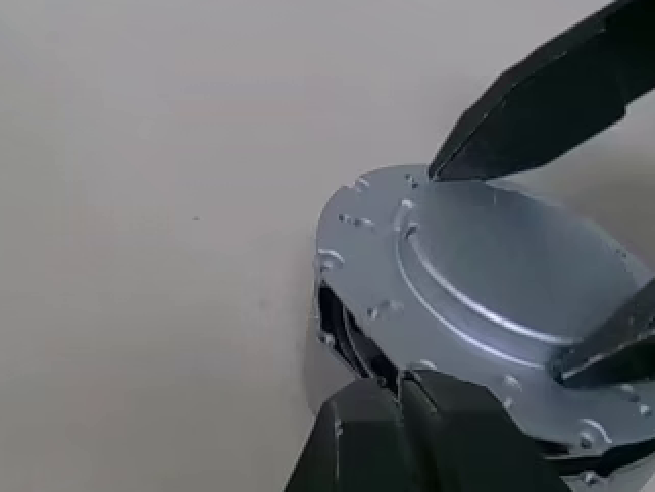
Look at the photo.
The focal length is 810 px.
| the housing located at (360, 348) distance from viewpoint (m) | 0.163 |
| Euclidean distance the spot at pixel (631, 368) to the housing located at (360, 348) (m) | 0.051 |
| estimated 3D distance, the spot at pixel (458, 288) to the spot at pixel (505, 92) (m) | 0.051 |
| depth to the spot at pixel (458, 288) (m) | 0.165 |
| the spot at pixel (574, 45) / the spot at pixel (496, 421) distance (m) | 0.130 |
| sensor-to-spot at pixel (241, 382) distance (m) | 0.183 |
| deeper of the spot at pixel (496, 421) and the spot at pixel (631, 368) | spot at pixel (631, 368) |
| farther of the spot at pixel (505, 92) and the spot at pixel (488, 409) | spot at pixel (505, 92) |
